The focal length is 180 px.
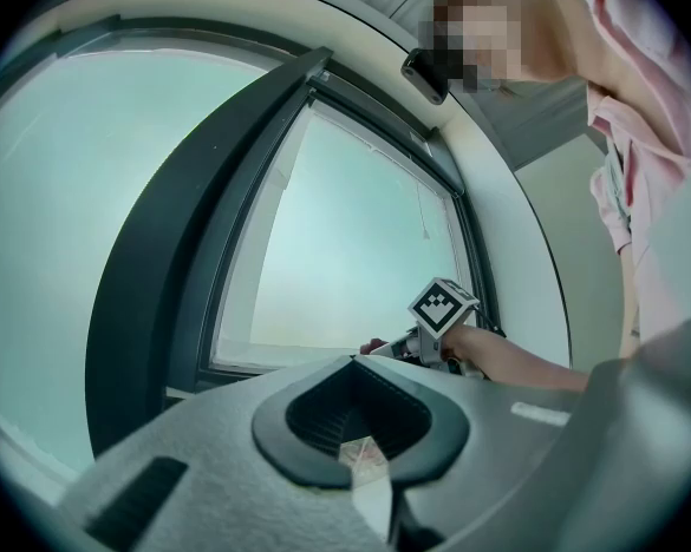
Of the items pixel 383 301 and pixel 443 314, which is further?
pixel 383 301

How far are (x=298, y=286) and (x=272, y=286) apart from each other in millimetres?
47

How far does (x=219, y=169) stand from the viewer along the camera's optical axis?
7.10 inches

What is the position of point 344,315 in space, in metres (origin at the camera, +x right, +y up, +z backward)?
(-0.002, -0.079, -0.352)

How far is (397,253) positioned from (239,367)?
1.477ft

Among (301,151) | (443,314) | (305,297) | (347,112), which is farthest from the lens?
(347,112)

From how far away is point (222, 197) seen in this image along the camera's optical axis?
0.663ft

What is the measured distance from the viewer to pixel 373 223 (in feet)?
1.54

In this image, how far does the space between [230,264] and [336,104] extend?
22.96 inches

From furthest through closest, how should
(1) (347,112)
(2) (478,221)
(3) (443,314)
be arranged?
(2) (478,221) > (1) (347,112) > (3) (443,314)

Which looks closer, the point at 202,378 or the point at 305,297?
the point at 202,378

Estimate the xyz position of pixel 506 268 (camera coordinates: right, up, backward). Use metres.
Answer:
(0.667, 0.028, -0.595)

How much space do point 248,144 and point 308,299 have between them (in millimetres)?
291

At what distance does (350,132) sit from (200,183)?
587 mm

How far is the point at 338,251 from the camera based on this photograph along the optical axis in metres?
0.39

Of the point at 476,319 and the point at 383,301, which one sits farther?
the point at 476,319

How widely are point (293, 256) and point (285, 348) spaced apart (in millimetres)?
167

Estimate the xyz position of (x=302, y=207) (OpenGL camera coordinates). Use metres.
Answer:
(-0.093, 0.151, -0.368)

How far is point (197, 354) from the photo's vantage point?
0.15 metres

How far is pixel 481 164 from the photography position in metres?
0.74

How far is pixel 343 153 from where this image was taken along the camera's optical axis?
19.26 inches

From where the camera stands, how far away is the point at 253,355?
9.87 inches

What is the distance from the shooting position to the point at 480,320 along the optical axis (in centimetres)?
57.5
